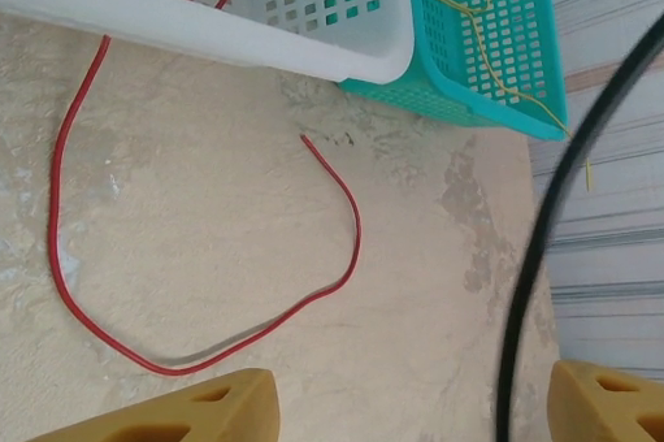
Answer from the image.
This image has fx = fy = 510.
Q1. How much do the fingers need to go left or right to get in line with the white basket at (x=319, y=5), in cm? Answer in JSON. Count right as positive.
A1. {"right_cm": -5.4}

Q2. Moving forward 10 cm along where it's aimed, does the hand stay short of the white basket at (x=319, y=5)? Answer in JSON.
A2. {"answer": true}

